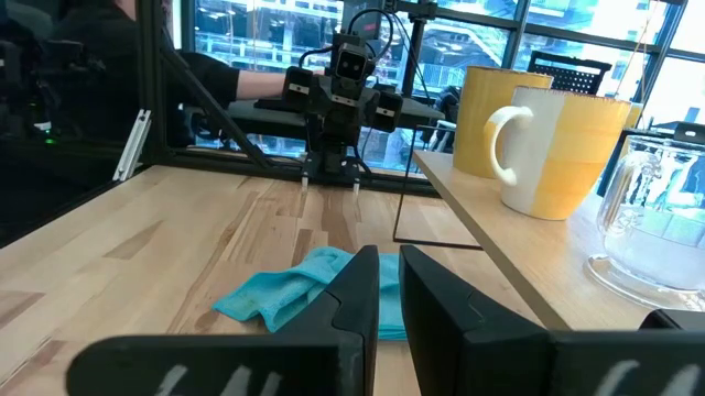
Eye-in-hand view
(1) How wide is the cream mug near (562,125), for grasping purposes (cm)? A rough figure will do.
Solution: ~10cm
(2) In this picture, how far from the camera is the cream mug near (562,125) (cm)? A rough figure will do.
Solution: ~27cm
